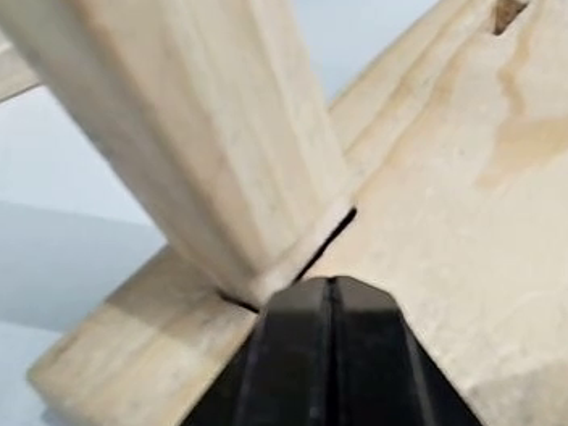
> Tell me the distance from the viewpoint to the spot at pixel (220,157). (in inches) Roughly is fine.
3 inches
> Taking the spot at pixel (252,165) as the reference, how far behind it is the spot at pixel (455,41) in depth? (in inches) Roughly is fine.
3 inches
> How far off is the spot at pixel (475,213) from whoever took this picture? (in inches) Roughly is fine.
5 inches
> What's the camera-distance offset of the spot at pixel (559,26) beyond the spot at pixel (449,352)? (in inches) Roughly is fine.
3 inches
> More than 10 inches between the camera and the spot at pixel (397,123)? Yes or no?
no
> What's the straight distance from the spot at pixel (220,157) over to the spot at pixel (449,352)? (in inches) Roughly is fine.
2 inches
